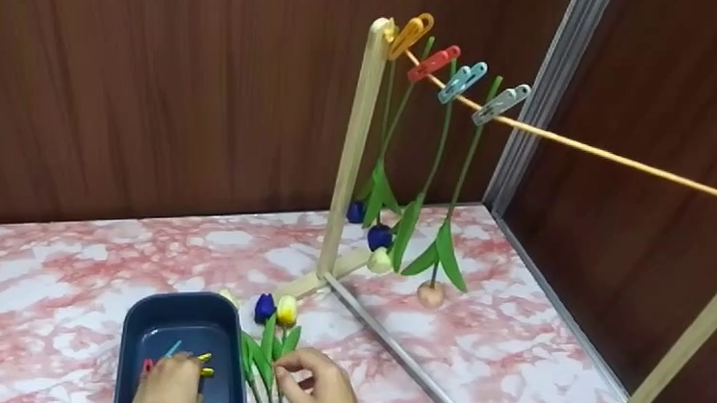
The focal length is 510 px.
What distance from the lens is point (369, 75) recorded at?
60.5cm

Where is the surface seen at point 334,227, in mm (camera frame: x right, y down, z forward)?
(-38, 40, 782)

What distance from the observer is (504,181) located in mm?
1121

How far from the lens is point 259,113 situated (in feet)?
2.838

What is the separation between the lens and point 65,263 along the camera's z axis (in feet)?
2.594

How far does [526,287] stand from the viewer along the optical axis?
961mm

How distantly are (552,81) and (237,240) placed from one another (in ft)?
2.038

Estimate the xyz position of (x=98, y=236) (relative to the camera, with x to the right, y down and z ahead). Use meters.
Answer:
(-0.470, 0.064, 0.853)

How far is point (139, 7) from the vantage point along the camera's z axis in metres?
0.684

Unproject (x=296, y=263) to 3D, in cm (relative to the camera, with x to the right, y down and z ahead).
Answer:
(-11.0, 11.0, 89.1)

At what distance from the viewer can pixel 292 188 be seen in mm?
998

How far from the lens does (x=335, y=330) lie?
0.802 m

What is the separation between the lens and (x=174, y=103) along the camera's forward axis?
2.651 feet

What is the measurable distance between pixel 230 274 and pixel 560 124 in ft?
2.099

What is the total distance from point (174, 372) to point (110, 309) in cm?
24.7
